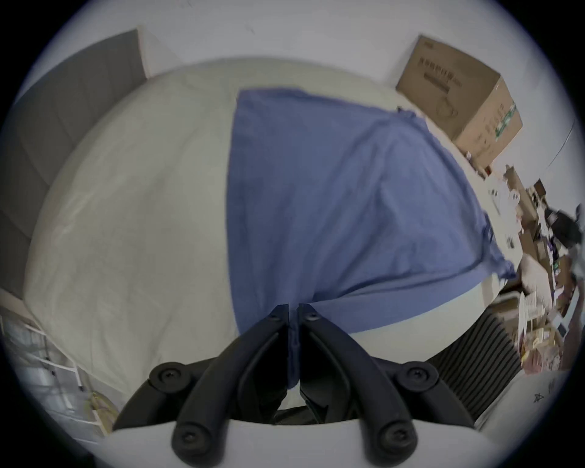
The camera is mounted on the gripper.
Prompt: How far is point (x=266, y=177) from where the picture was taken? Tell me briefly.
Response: About 21.9 cm from the camera.

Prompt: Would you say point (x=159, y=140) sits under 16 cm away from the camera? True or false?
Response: False

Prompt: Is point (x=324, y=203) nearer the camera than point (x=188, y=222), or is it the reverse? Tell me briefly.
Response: Going with point (x=188, y=222).

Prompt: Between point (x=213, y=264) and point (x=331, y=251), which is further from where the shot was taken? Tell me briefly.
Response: Point (x=331, y=251) is the farther one.

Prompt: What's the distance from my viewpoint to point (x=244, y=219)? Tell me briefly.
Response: 18.9 cm or so.

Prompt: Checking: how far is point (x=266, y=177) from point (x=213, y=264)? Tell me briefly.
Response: Around 12.8 cm, point to point.

